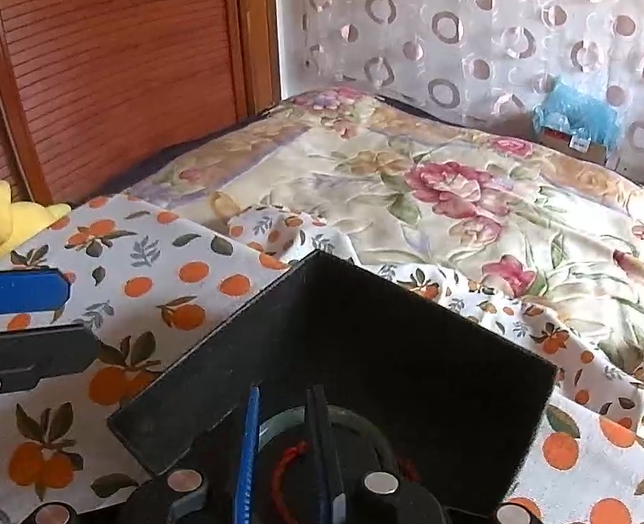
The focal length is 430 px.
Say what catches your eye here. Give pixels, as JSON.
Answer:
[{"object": "red cord bracelet", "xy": [285, 486]}]

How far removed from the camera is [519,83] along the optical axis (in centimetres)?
161.8

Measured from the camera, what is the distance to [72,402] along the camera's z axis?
202 mm

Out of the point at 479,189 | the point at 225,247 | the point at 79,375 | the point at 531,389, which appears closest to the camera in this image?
the point at 531,389

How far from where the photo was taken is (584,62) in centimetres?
141.1

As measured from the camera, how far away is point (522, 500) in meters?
0.160

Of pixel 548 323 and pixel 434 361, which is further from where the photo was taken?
pixel 548 323

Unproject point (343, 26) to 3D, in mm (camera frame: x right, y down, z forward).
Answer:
(126, -1139, 1860)

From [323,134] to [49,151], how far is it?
0.695 metres

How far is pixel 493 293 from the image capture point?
0.659 metres

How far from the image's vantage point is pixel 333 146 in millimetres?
1106

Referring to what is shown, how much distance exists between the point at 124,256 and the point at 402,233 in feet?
1.924

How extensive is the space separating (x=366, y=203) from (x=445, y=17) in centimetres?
127.2

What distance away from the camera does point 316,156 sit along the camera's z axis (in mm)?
1045

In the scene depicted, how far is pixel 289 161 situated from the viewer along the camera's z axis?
99.1 cm

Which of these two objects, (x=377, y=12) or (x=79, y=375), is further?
(x=377, y=12)

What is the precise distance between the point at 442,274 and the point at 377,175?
411 mm

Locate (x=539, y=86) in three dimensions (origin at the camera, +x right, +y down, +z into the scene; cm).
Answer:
(95.4, -76.6, 158.0)
